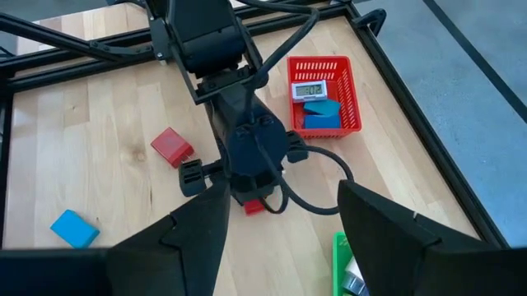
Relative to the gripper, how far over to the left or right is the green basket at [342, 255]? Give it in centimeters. right: 10.5 cm
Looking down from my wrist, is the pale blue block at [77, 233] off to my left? yes
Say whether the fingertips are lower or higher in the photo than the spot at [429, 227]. higher
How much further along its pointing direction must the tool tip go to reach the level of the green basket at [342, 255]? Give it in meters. 0.210 m
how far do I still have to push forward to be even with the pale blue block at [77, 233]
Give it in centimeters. 23.5 cm
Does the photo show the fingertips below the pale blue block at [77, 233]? no
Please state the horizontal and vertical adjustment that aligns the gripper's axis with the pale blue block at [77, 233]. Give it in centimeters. left: 29.2 cm / down: 21.0 cm
